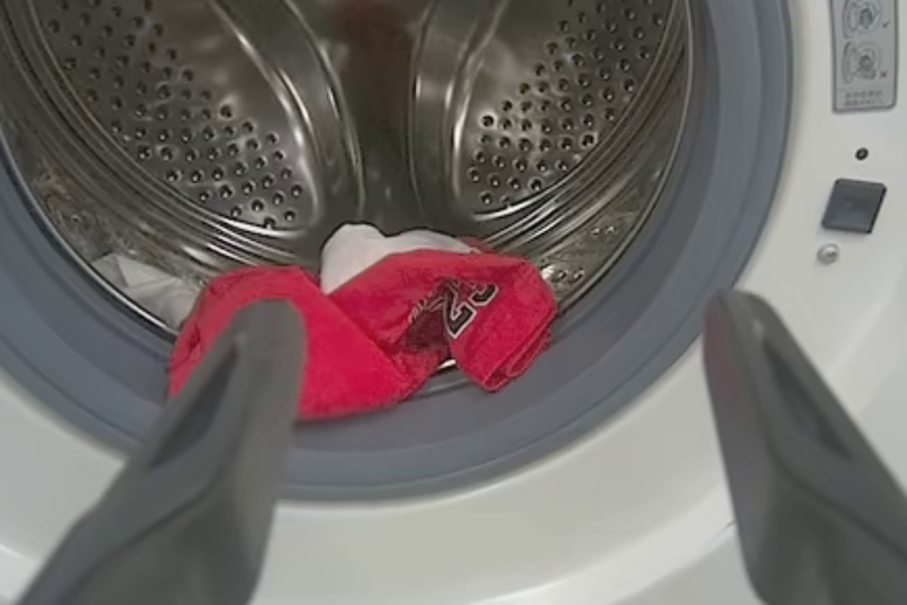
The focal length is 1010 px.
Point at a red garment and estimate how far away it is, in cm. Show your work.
Location: (439, 302)
Edges: (351, 321), (550, 316)
Size in pixels = sqrt((550 - 351)^2 + (321 - 316)^2) = 199 px
Actual size: about 9.4 cm
Distance = focal length * actual size / size in pixels = 1010 * 9.4 / 199 = 47.7 cm
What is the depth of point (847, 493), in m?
0.076
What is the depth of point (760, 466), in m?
0.085
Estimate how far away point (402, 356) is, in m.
0.482
